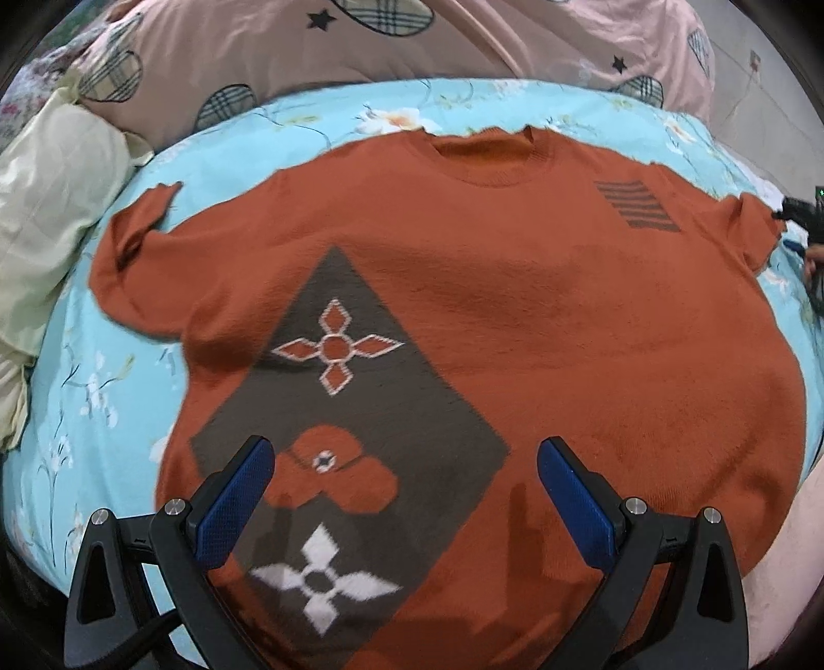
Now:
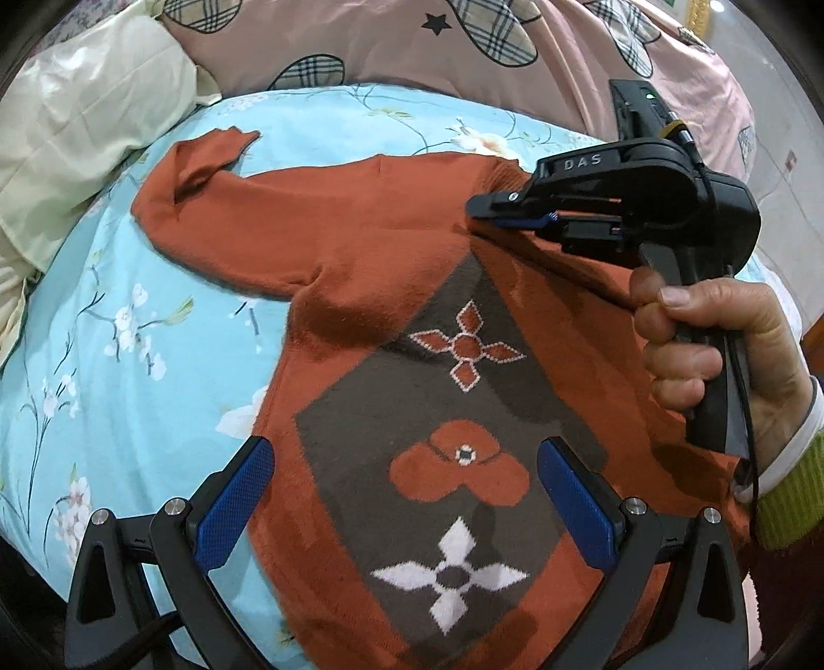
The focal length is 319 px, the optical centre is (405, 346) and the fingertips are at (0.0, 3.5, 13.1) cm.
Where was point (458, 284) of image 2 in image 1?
[319, 286]
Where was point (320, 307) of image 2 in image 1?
[193, 344]
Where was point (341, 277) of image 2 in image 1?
[214, 310]
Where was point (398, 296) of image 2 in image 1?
[254, 317]
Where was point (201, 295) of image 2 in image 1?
[139, 349]
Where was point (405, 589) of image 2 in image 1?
[279, 588]
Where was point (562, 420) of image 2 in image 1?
[446, 410]
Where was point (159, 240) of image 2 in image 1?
[109, 309]
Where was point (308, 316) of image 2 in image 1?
[193, 352]
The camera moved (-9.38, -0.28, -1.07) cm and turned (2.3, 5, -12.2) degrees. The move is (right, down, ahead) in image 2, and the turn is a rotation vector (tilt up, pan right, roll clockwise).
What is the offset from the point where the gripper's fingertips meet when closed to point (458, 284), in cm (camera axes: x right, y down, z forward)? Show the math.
Same point in image 1: (319, 286)
Lens distortion: small
Without the rotation = (319, 286) rotated by (-2.3, -5, 12.2) degrees = (303, 278)
Shift in x = 303 − 458 = -155 px
Pixels from centre = 303 − 405 = -102 px
Depth = (focal length × move right − pixels from centre × move ahead) ÷ shift = (319 × (-9.38) − (-102) × (-1.07)) ÷ (-155) = (-2992.22 − 109.14) ÷ (-155) = -3101.36 ÷ (-155) = 20.0 cm
Right of the camera = (x − centre x) × depth ÷ focal length = (458 − 405) × 20.0 ÷ 319 = 3.3 cm
Down from the camera = (y − centre y) × depth ÷ focal length = (284 − 346) × 20.0 ÷ 319 = -3.9 cm
Offset = (right, down, depth) − fingertips = (3.3, -3.9, 20.0) − (0.0, 3.5, 13.1) = (3.3, -7.4, 6.9) cm
Between the fingers? no
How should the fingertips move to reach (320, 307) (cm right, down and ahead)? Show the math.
Same point in image 1: (193, 344)
Lens distortion: too large to triangulate
Depth ≈ 16.5 cm
Right of the camera ≈ -4.6 cm
Down from the camera ≈ -2.0 cm
Offset = (right, down, depth) − fingertips = (-4.6, -2.0, 16.5) − (0.0, 3.5, 13.1) = (-4.6, -5.5, 3.4) cm
Between the fingers? no
